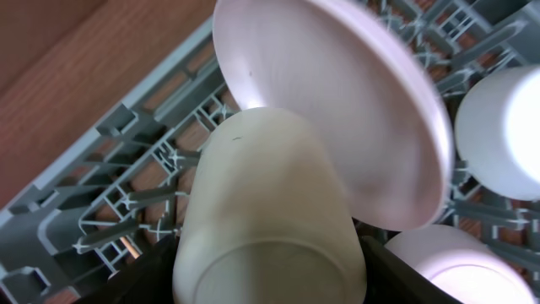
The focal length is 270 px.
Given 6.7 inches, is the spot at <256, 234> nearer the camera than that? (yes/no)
yes
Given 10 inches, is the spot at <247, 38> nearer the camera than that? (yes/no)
yes
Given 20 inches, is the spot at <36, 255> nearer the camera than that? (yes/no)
yes
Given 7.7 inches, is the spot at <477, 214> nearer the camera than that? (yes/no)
no
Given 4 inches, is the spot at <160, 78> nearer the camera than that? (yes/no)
no
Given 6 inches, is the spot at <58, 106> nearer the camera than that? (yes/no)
no
